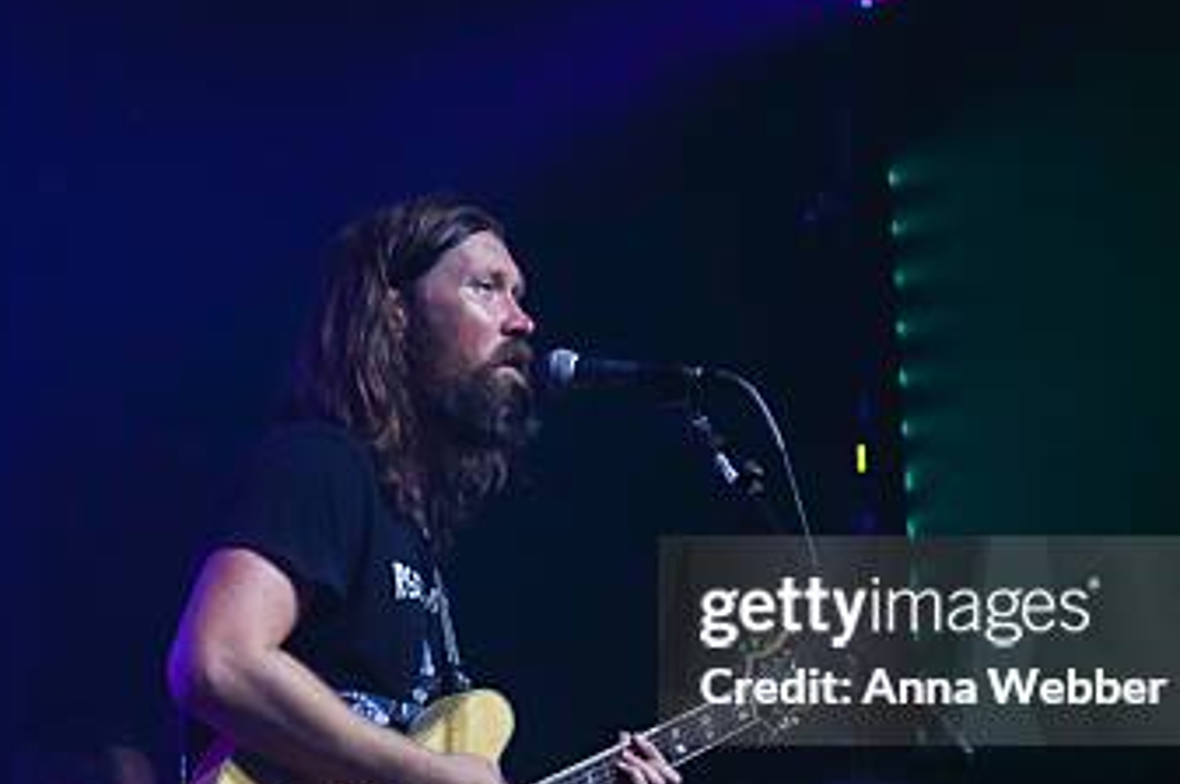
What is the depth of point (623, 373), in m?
3.82
